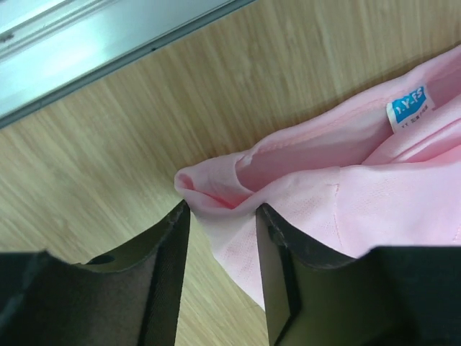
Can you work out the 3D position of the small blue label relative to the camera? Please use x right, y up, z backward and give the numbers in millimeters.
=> (91, 35, -146)
